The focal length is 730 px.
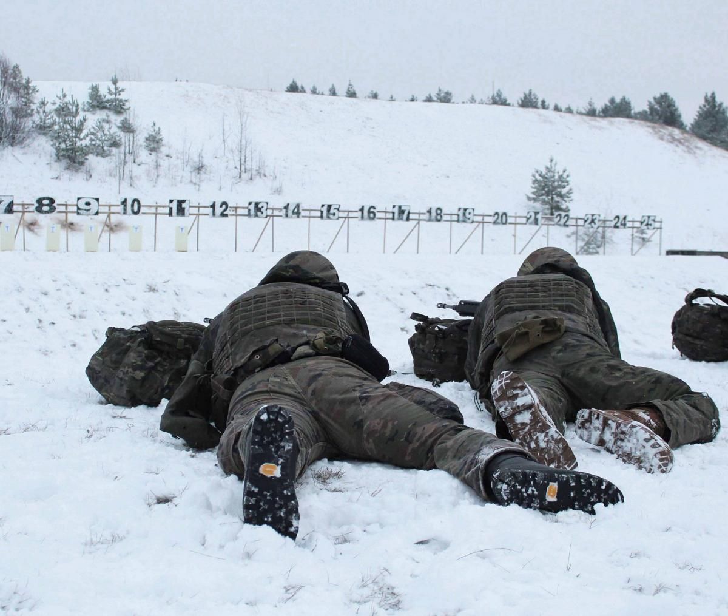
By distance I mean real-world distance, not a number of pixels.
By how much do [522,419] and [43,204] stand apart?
1424cm

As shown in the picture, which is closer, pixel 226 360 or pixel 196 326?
pixel 226 360

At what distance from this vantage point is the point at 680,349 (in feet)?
24.3

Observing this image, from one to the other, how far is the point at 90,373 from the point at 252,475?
9.45 feet

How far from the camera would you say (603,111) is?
61.8 meters

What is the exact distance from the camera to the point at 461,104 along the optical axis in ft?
136

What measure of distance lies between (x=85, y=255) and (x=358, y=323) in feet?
27.7

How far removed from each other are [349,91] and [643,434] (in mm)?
53874

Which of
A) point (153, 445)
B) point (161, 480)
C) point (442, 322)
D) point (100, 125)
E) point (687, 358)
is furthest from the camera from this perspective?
point (100, 125)

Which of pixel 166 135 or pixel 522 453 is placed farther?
pixel 166 135

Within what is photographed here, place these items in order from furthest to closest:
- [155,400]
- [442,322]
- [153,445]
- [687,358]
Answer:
[687,358] > [442,322] > [155,400] > [153,445]

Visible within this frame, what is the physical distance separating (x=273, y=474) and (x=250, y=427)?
0.83ft

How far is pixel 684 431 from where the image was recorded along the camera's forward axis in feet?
11.7

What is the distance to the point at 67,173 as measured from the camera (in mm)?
25547

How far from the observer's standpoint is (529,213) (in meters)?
25.9

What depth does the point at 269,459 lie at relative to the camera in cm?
234

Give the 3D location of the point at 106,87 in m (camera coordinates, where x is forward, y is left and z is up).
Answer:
(33.31, 11.78, 10.08)

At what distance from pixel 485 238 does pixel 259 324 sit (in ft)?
78.6

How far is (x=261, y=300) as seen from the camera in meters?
4.00

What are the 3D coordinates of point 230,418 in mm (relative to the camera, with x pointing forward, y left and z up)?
(3316, 607, -503)

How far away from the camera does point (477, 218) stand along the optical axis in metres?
29.3

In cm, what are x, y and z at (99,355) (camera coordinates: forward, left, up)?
(482, 175, -32)
